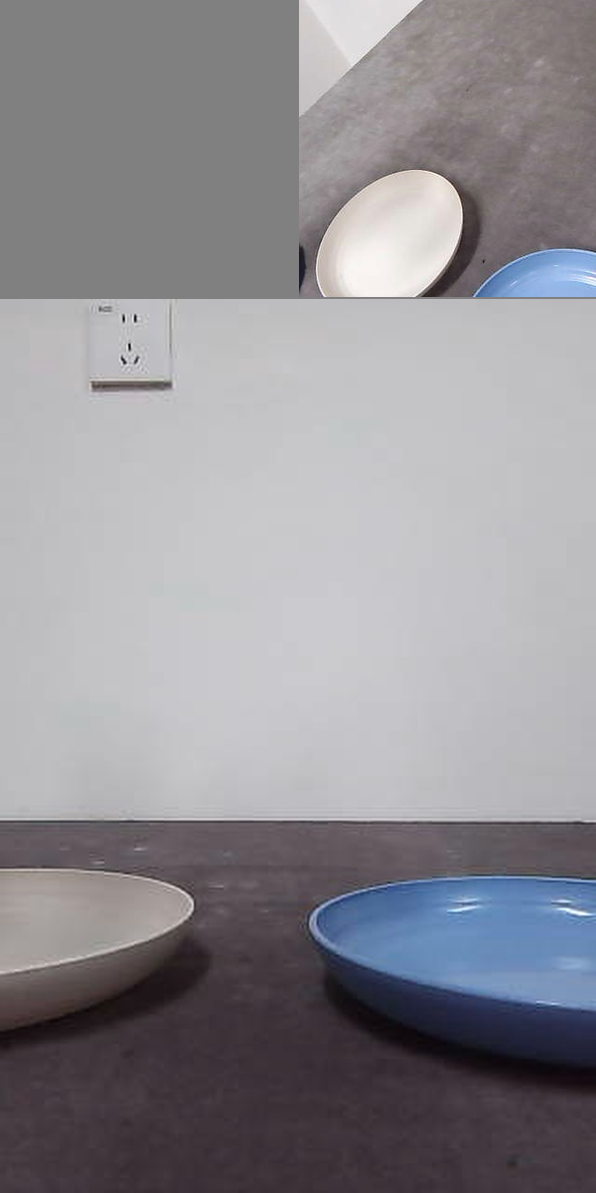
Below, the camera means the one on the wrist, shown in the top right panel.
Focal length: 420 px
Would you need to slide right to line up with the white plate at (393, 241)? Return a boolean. false
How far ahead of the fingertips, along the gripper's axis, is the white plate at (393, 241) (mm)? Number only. 353
